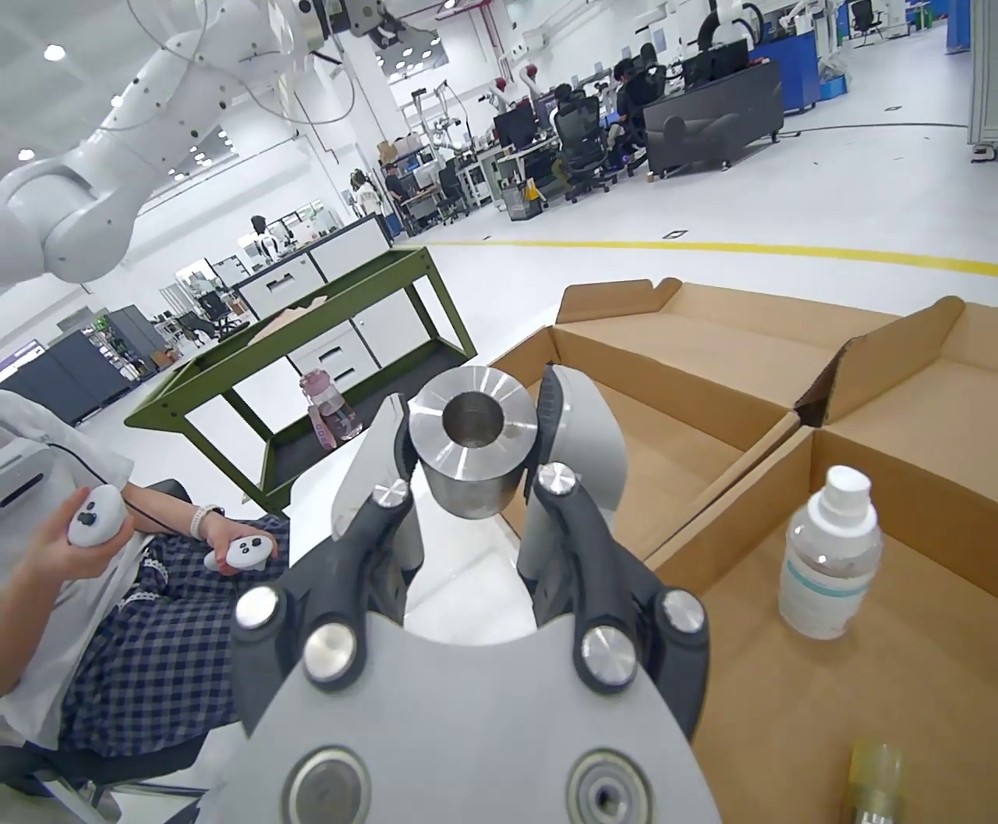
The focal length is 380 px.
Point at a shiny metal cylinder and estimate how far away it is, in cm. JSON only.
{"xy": [486, 459], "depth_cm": 10.5}
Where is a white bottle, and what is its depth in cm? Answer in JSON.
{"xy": [833, 536], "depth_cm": 15.2}
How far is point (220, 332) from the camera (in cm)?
449.4
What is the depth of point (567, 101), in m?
4.028
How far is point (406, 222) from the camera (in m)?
6.126
